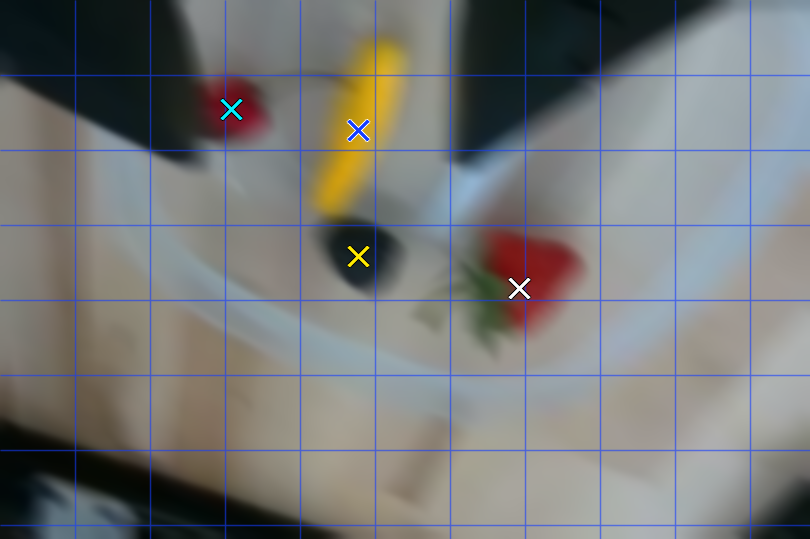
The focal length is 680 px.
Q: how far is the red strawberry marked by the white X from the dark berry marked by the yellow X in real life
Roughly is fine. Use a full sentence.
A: From the dark berry marked by the yellow X to the red strawberry marked by the white X it is 2 inches.
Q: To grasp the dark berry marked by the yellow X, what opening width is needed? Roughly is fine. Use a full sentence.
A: The real-world width of the dark berry marked by the yellow X is close to 1 inch.
